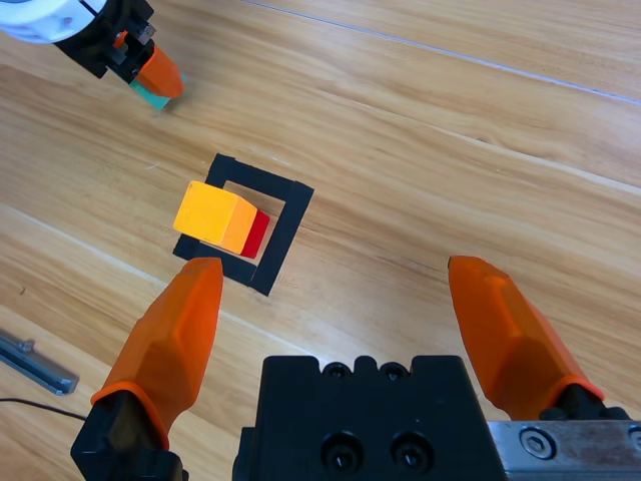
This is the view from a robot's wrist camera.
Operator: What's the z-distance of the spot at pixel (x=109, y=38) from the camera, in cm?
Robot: 26.4 centimeters
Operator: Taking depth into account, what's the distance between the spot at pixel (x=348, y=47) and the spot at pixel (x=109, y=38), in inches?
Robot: 7.8 inches
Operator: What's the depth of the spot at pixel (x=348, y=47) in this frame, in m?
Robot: 0.359 meters
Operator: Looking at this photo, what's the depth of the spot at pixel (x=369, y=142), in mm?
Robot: 343 millimeters
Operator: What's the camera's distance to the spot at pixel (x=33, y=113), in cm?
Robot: 41.9 centimeters
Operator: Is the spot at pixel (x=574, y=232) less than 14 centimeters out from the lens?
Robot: No
